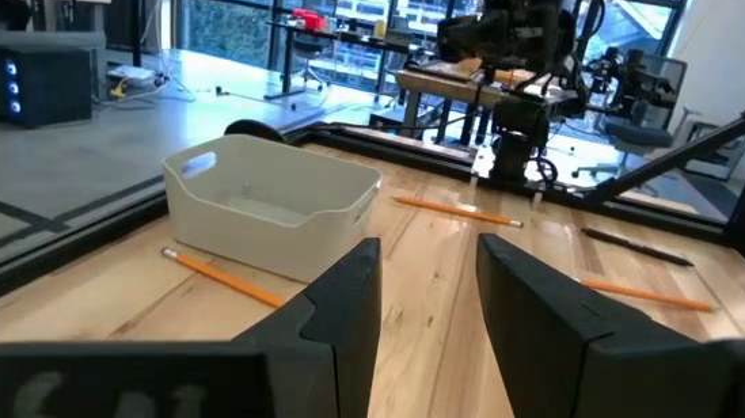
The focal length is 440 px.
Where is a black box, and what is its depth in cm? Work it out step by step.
Position in the image: (46, 83)
Opposite edges: (41, 47), (47, 124)
Span in the image = √((47 - 41)² + (124 - 47)²) = 77 px
Actual span ≈ 50.1 cm
Distance from the camera = focal length × actual span / span in the image = 440 × 50.1 / 77 = 286.3 cm
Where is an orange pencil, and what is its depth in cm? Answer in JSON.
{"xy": [668, 300], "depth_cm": 48.5}
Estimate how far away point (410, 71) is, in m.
2.087
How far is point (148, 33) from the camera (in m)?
4.307
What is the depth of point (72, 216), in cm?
196.4
